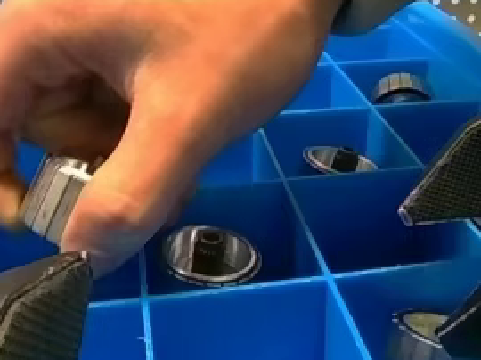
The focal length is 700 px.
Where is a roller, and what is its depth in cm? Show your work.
Location: (57, 195)
Edges: (35, 232), (72, 159)
Size in the image = sqrt((72 - 35)^2 + (232 - 159)^2) = 82 px
Physical size: about 2.4 cm
Depth = focal length * physical size / size in the image = 700 * 2.4 / 82 = 20.5 cm
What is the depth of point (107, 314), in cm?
19.3
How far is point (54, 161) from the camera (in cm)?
19.6
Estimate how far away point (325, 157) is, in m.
0.285
